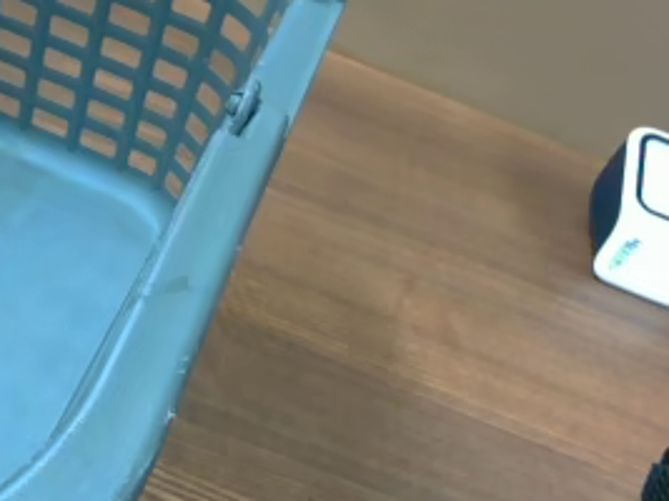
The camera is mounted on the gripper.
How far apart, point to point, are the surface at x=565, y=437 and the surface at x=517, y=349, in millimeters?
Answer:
71 mm
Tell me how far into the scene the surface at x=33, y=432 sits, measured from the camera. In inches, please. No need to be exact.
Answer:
16 in
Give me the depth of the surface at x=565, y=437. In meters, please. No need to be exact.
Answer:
0.56 m
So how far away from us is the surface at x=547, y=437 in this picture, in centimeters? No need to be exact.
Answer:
55 cm
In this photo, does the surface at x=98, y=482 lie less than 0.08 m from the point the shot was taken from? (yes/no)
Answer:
No
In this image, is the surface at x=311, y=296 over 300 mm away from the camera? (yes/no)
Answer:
Yes
